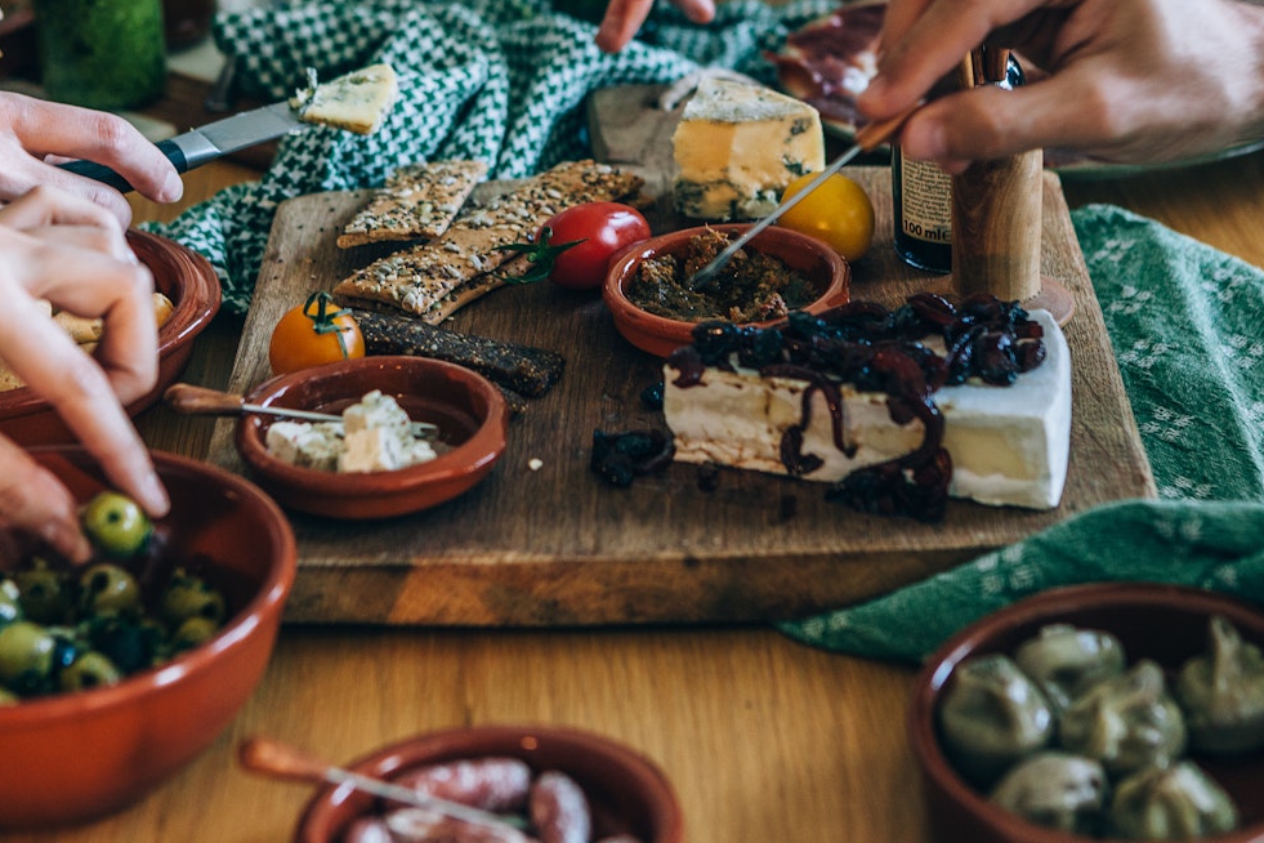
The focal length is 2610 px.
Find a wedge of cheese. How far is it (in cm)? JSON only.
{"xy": [976, 426], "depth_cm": 89.2}
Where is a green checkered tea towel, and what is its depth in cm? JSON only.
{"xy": [449, 81], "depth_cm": 119.1}
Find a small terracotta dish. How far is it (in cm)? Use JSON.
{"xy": [39, 734], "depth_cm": 78.4}
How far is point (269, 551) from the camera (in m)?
0.84
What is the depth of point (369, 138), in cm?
116.6
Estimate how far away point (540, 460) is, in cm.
94.4
